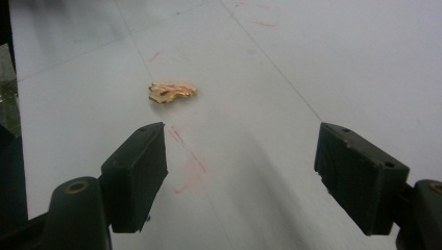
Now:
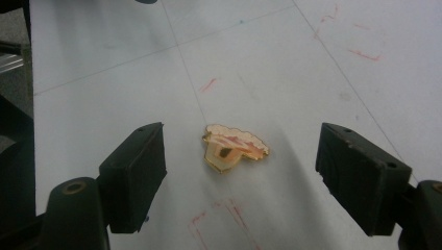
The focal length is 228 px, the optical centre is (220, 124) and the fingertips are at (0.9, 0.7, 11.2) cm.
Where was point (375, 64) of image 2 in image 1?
[273, 28]
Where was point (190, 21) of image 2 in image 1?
[139, 16]
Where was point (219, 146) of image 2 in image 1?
[160, 90]
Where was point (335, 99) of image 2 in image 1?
[245, 53]
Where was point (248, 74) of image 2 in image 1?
[183, 46]
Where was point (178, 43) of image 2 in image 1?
[131, 32]
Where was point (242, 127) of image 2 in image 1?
[179, 79]
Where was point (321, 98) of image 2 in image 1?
[236, 54]
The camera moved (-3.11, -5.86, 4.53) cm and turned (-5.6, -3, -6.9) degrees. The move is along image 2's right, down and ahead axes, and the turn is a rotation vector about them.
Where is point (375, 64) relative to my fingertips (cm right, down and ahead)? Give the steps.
In image 1: (273, 28)
Lens distortion: small
Corrected for the turn = (273, 28) rotated by (5.6, 3, 6.9) degrees = (302, 7)
Shift in x = 302 − 375 = -73 px
Pixels from centre = 302 − 220 = 82 px
Depth = (focal length × move right − pixels from centre × move ahead) / shift = (228 × (-3.11) − 82 × 4.53) / (-73) = (-709.08 − 371.46) / (-73) = -1080.54 / (-73) = 14.8 cm
Right of the camera ≈ 10.2 cm
Down from the camera ≈ -4.0 cm
Offset = (right, down, depth) − fingertips = (10.2, -4.0, 14.8) − (0.9, 0.7, 11.2) = (9.3, -4.7, 3.6) cm
Between the fingers? no
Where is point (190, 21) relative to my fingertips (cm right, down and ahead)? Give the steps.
In image 1: (139, 16)
Lens distortion: small
Corrected for the turn = (139, 16) rotated by (5.6, 3, 6.9) degrees = (163, -19)
Shift in y = -19 − 21 = -40 px
Pixels from centre = -19 − 124 = -143 px
Depth = (focal length × move down − pixels from centre × move ahead) / shift = (228 × (-5.86) − (-143) × 4.53) / (-40) = (-1336.08 − (-647.79)) / (-40) = -688.29 / (-40) = 17.2 cm
Right of the camera = (x − centre x) × depth / focal length = (190 − 220) × 17.2 / 228 = -2.3 cm
Down from the camera = (y − centre y) × depth / focal length = (21 − 124) × 17.2 / 228 = -7.8 cm
Offset = (right, down, depth) − fingertips = (-2.3, -7.8, 17.2) − (0.9, 0.7, 11.2) = (-3.2, -8.5, 6.0) cm
Between the fingers? no
